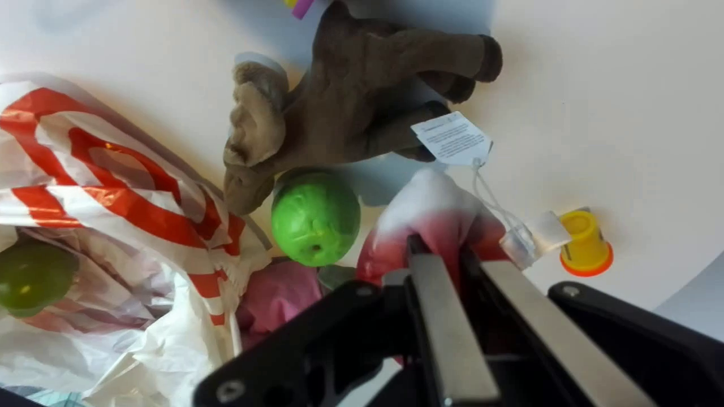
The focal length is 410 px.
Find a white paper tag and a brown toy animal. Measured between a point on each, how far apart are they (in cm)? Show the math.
White paper tag: at (456, 142), depth: about 31.9 cm
Brown toy animal: at (325, 128), depth: about 27.9 cm
Difference across the image: about 9.7 cm
Depth difference = 31.9 - 27.9 = 4.0 cm
Total distance = sqrt(difference across the image^2 + depth difference^2) = sqrt(9.7^2 + 4.0^2) = 10.5 cm
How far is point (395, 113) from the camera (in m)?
0.319
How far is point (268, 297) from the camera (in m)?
0.423
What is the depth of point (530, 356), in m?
0.097
